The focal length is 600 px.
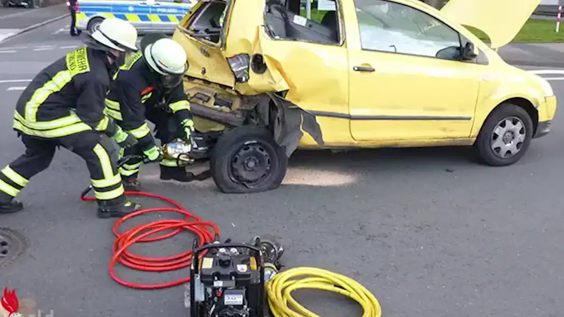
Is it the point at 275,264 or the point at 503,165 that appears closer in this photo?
the point at 275,264

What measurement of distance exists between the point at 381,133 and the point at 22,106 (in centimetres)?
314

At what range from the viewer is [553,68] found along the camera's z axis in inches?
564

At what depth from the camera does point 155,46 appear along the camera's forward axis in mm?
4852

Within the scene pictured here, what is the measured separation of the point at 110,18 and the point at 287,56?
1.51 m

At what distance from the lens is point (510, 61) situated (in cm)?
1529

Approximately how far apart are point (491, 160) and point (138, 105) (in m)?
3.64

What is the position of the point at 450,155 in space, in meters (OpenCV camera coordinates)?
(1.90, -0.03, 6.76)

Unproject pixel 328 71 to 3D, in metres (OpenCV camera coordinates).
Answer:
(0.41, -0.78, 5.32)

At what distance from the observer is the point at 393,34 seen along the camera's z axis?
5635 mm

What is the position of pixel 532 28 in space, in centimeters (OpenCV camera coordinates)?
(1034, -538, 2475)

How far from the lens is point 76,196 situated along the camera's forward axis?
5.26m

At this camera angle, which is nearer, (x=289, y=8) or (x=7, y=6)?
(x=289, y=8)

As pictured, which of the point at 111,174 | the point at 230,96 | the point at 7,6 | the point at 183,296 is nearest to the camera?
the point at 183,296

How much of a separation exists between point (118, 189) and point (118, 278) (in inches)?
43.8

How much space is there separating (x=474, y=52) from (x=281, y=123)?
6.67 ft

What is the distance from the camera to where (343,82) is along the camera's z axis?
538 cm

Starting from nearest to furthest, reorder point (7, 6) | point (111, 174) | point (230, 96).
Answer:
point (111, 174) → point (230, 96) → point (7, 6)

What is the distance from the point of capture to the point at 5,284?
12.2ft

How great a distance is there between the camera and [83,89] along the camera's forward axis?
437 cm

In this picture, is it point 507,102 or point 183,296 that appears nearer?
point 183,296

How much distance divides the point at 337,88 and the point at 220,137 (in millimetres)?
1139

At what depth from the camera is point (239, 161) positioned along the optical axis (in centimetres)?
530
